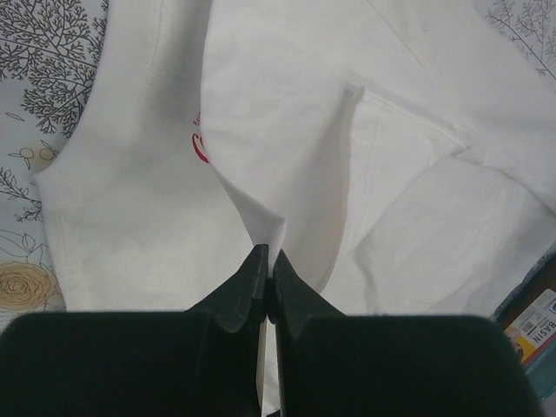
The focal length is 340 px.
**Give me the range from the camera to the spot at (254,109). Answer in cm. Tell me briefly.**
Looking through the camera, the spot at (254,109) is about 21.9 cm away.

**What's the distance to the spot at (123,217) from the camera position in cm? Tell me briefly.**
In camera coordinates, the spot at (123,217) has a depth of 22.1 cm.

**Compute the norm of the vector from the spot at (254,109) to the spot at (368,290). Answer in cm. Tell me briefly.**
The straight-line distance between the spot at (254,109) and the spot at (368,290) is 25.3 cm.

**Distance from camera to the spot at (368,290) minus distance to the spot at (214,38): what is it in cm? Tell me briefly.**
In this image, the spot at (368,290) is behind the spot at (214,38) by roughly 19.4 cm.

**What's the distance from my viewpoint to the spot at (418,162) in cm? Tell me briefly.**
The range from the camera to the spot at (418,162) is 29.9 cm.

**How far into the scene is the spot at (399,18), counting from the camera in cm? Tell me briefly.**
The spot at (399,18) lies at roughly 23.1 cm from the camera.

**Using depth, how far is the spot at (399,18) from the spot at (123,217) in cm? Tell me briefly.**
distance from the spot at (399,18) to the spot at (123,217) is roughly 22.9 cm

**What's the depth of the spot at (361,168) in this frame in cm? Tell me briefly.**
The spot at (361,168) has a depth from the camera of 27.2 cm.

